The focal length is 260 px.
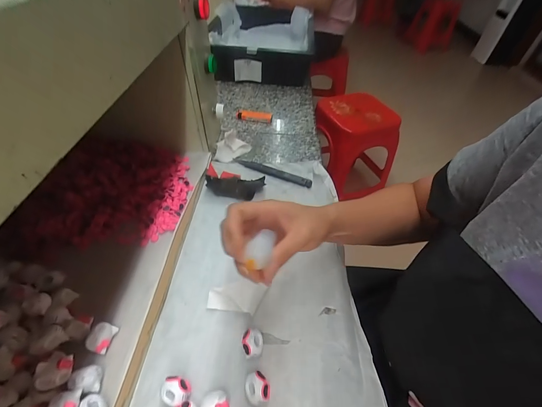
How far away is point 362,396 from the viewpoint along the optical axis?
0.247 meters

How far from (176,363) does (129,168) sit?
284mm

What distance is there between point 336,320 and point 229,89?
0.618 metres

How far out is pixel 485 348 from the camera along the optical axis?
0.651ft

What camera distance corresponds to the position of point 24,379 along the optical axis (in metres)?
0.226

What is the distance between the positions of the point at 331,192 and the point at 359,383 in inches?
10.29

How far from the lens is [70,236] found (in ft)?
1.098

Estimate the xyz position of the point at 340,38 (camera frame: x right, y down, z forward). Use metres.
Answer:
(0.393, -0.938, 1.485)

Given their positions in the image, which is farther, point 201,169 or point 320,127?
point 320,127

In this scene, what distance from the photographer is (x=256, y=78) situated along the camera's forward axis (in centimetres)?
76.9

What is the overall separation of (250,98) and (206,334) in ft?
1.823

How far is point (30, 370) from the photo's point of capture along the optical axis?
23.9 cm

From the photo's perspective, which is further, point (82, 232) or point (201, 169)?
point (201, 169)

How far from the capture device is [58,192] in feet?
1.149

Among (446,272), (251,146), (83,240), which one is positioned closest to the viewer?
(446,272)

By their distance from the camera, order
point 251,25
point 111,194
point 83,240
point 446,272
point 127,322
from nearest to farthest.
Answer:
point 446,272 → point 127,322 → point 83,240 → point 111,194 → point 251,25

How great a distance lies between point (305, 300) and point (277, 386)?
0.089 metres

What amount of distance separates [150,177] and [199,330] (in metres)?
0.234

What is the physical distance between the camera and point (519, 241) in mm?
204

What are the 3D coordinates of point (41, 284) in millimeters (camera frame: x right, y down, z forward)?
(-253, 89, 287)

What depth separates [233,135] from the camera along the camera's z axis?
0.499m

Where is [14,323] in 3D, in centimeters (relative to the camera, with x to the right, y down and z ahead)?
(-24.0, 11.2, 24.5)
